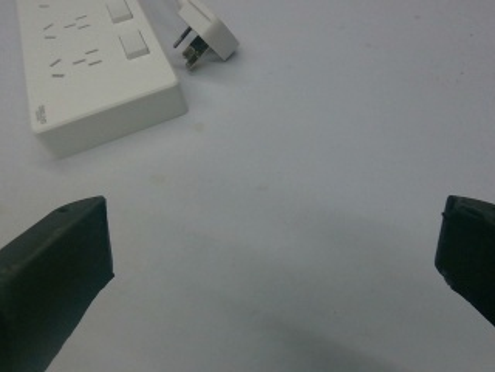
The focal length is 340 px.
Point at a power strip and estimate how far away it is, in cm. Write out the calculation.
Position in the image: (102, 86)
Opposite edges: (27, 82), (157, 39)
Span in the image = √((157 − 27)² + (82 − 39)²) = 137 px
Actual span ≈ 8.4 cm
Depth = focal length × actual span / span in the image = 340 × 8.4 / 137 = 20.8 cm
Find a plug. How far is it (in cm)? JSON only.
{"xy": [215, 37], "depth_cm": 21.4}
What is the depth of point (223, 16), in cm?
27.1
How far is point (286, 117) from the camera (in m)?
0.207
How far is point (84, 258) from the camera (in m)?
0.078
